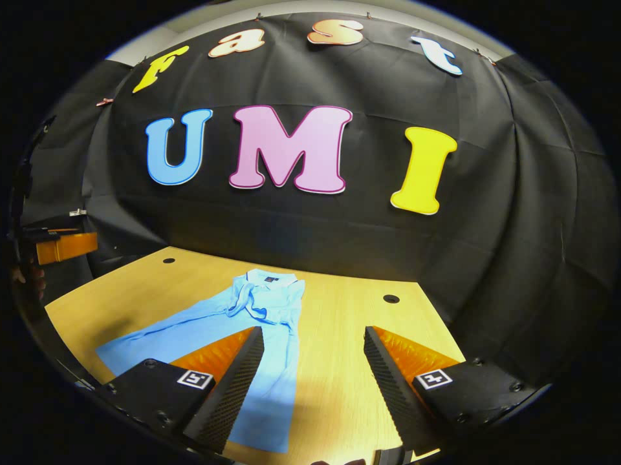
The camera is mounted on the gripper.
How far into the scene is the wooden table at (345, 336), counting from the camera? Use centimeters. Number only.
38.0
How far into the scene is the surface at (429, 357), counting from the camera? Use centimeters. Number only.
8.1
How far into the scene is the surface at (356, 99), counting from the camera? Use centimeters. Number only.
46.1
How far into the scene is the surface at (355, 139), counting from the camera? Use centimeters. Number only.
51.4
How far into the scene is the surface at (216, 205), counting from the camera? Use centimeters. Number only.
65.4
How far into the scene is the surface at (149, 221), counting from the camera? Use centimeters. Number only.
71.8
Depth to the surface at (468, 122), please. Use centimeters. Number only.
41.4
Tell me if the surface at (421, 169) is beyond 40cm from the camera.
yes
